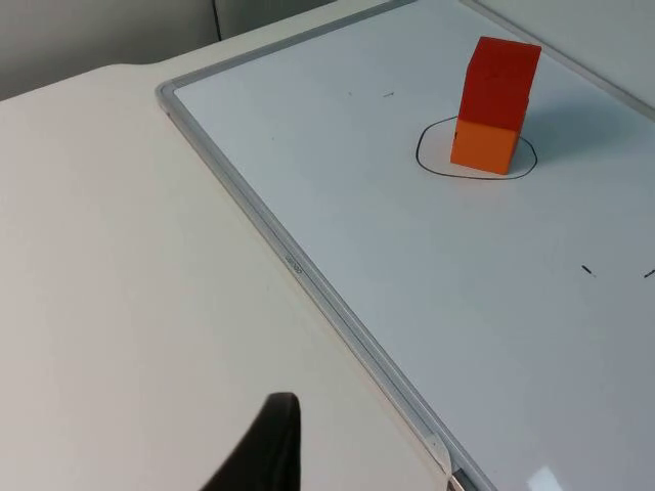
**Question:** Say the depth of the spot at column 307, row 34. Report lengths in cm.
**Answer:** It's 72.3 centimetres away.

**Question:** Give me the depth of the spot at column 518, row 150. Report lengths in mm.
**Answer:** It's 578 millimetres away.

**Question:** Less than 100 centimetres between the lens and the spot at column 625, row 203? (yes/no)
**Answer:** Yes.

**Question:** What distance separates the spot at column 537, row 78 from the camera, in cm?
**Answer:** Estimated at 65.2 centimetres.

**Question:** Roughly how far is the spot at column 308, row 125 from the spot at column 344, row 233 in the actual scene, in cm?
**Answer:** Best guess: 14.9 centimetres.

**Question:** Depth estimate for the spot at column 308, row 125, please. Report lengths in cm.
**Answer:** Depth: 61.3 centimetres.

